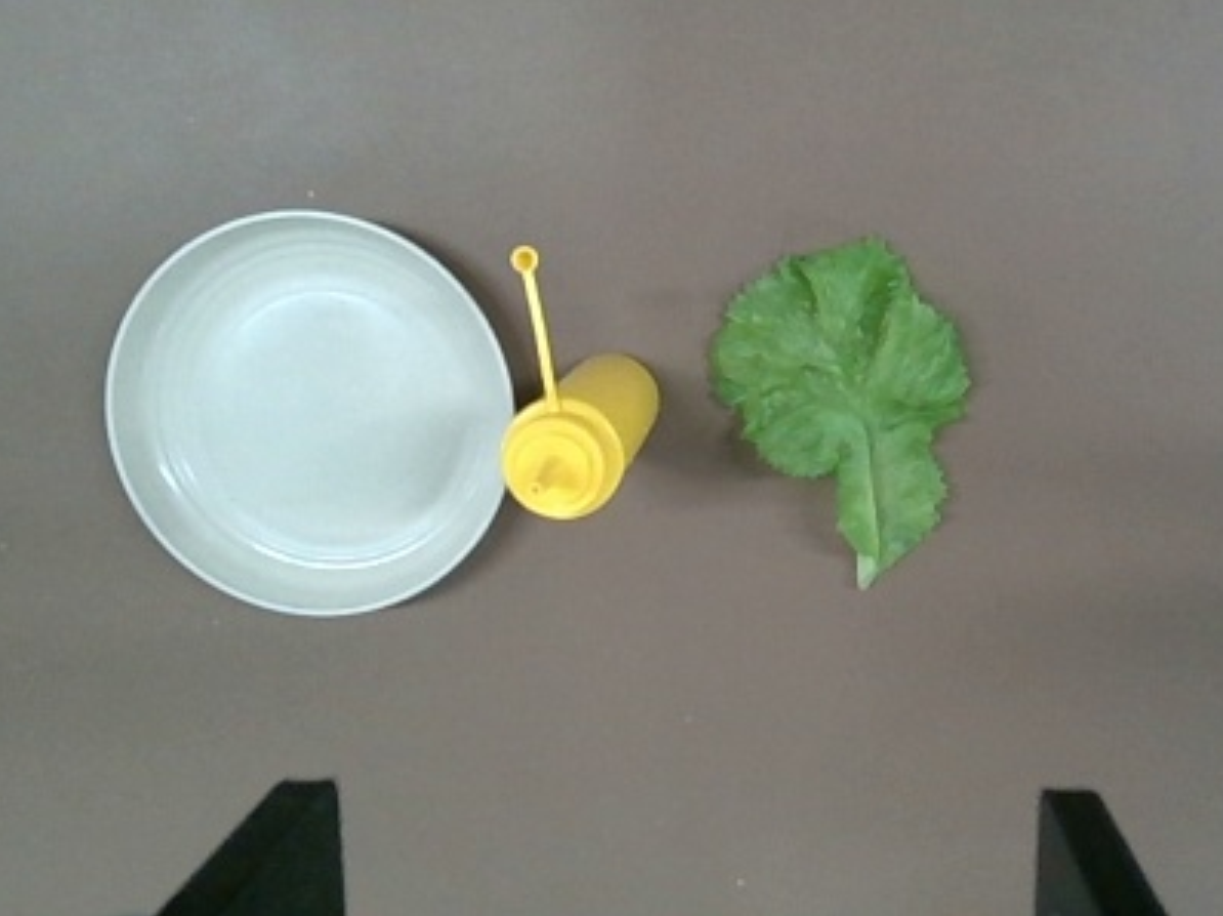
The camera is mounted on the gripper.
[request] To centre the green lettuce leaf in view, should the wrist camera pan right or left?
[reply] right
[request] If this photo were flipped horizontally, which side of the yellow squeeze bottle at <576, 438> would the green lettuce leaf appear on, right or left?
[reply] left
